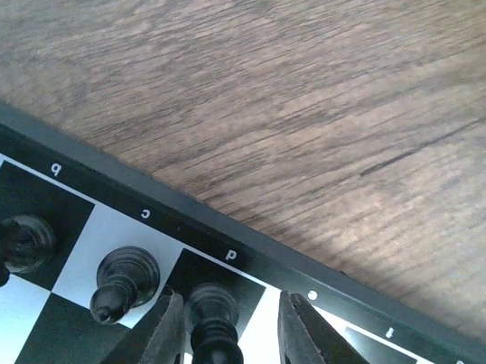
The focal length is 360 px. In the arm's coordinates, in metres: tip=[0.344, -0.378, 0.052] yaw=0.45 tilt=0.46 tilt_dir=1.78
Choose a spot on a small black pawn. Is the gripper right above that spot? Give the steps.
Small black pawn: pixel (127, 274)
Where the gripper would land: (232, 315)
Error right in the picture ≈ -0.029 m
Error up in the picture ≈ 0.009 m
Picture right, in the arm's axes = (cos(yaw), sin(yaw)) = (cos(0.45), sin(0.45)) = (0.900, 0.435)
Picture up, in the arm's axes = (-sin(yaw), cos(yaw)) = (-0.435, 0.900)
Move = error right × picture right + error up × picture up = -0.029 × (0.900, 0.435) + 0.009 × (-0.435, 0.900) = (-0.030, -0.005) m
Target = tip + move = (0.344, -0.378) + (-0.030, -0.005) = (0.314, -0.383) m
Distance to move = √((-0.030)² + (-0.005)²) = 0.030 m
Lined up (within 0.02 m)? 0.030 ≥ 0.02, so no
